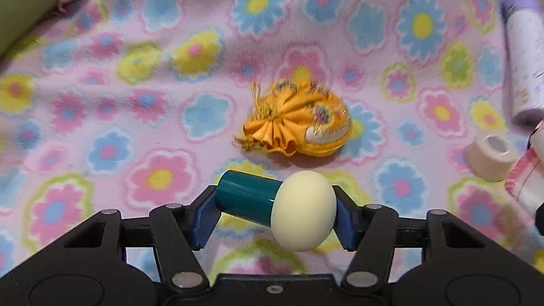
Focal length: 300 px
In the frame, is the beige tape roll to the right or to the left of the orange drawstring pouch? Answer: right
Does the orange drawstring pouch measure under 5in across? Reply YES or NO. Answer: YES
